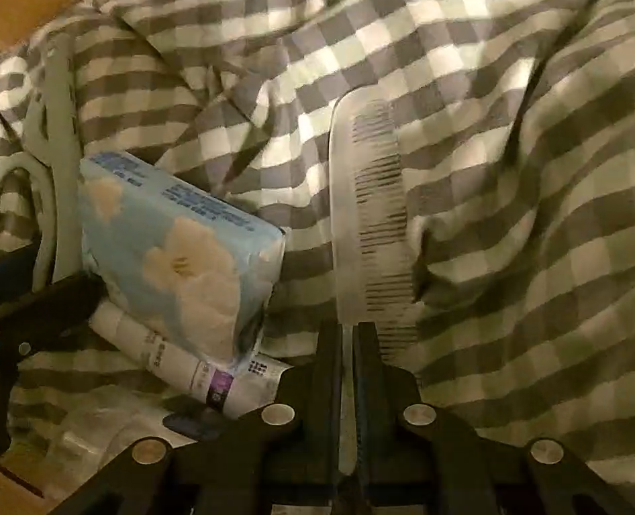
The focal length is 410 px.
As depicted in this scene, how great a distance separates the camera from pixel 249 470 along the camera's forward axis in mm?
67

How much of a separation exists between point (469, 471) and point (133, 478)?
0.061 metres

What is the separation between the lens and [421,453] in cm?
7.5

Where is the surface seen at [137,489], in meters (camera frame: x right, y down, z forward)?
(-0.033, 0.042, 0.061)

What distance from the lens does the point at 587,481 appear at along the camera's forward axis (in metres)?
0.057

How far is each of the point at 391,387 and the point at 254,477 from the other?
41mm

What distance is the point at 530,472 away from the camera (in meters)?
0.063

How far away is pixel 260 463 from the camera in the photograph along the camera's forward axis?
0.070m

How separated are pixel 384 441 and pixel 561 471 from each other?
3.6cm

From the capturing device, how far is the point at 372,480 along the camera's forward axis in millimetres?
70

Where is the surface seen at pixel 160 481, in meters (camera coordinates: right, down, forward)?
(-0.029, 0.041, 0.064)

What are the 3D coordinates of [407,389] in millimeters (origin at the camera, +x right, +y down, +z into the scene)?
(21, 32, 93)

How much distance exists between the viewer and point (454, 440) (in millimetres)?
72

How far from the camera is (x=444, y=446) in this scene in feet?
0.234

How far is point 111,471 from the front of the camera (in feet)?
0.212
